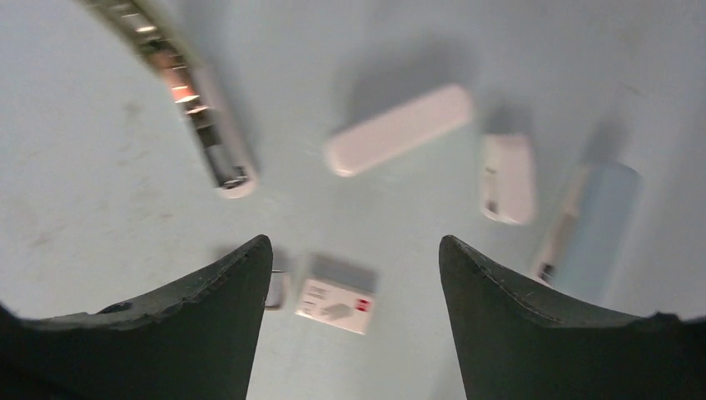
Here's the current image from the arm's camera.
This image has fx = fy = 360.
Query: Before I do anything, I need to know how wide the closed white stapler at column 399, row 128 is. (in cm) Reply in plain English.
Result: The real-world width of the closed white stapler at column 399, row 128 is close to 2.9 centimeters.
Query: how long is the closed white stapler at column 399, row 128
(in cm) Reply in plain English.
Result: Tip to tip, the closed white stapler at column 399, row 128 measures about 10.5 centimeters.
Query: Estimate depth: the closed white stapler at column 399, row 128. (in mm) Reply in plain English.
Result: In camera coordinates, the closed white stapler at column 399, row 128 has a depth of 231 millimeters.
